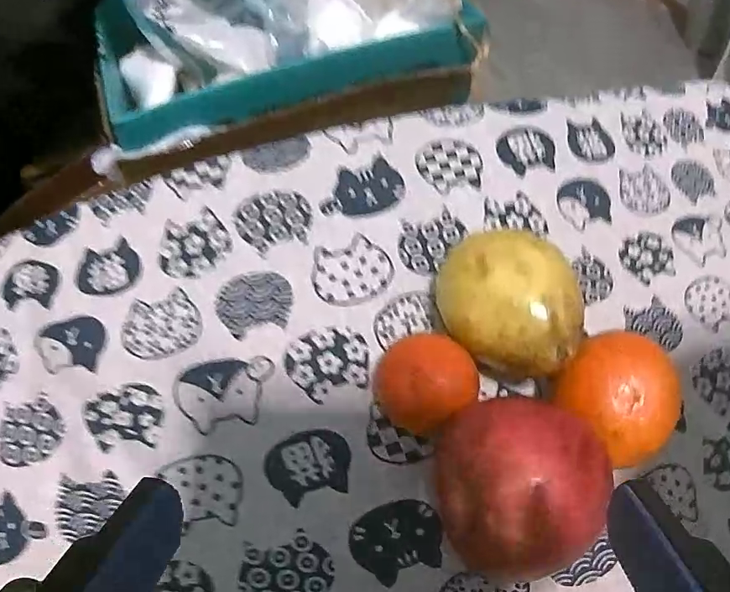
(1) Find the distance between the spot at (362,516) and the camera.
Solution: 21.0 centimeters
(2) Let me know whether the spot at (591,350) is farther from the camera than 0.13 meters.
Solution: yes
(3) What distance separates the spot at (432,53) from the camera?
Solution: 43.1 centimeters
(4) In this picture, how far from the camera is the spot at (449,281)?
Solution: 22.2 centimeters
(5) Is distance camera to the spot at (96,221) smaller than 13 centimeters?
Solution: no
